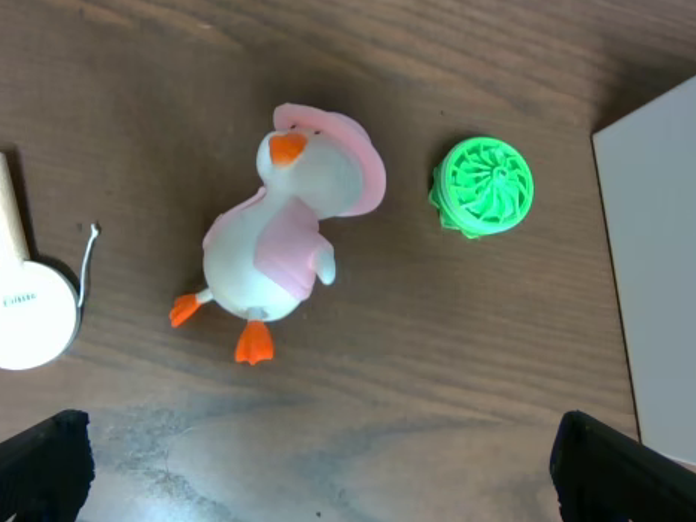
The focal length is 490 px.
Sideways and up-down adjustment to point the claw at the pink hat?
left by 0.010 metres; up by 0.036 metres
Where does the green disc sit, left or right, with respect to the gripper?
right
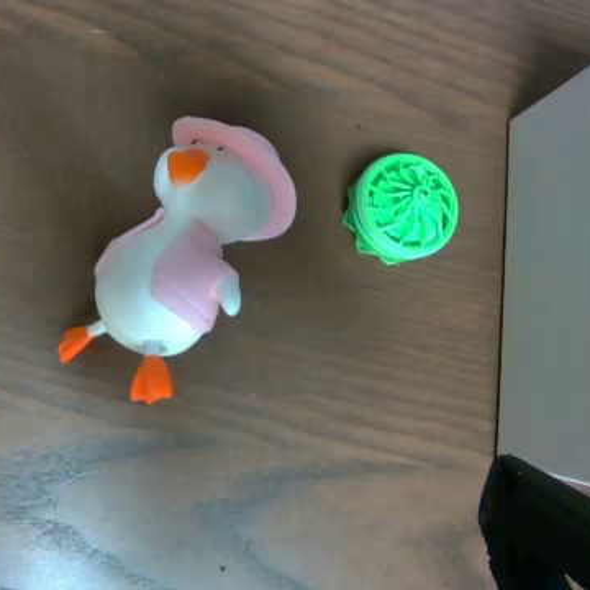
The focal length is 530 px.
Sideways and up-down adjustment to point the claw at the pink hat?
left by 0.011 metres; up by 0.037 metres
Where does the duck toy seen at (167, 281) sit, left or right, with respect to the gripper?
left
